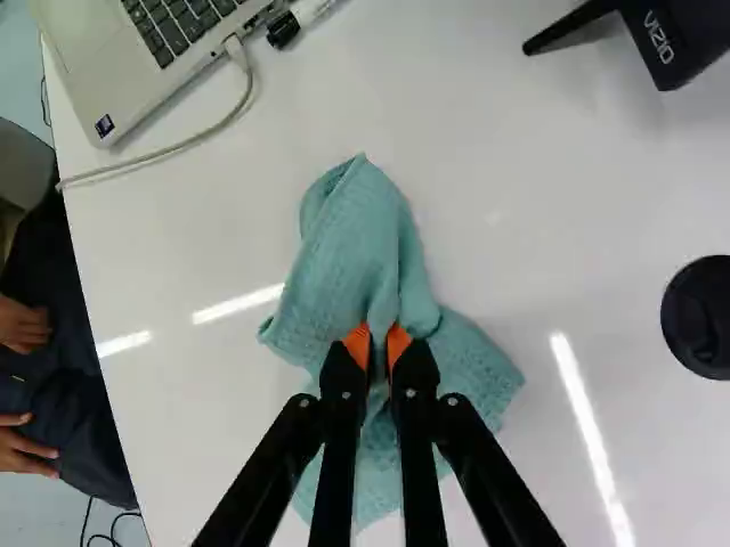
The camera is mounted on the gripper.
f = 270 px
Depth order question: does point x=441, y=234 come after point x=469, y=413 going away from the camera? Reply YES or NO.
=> YES
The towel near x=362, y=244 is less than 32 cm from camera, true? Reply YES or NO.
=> YES
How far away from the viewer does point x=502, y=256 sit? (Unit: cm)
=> 20.4 cm
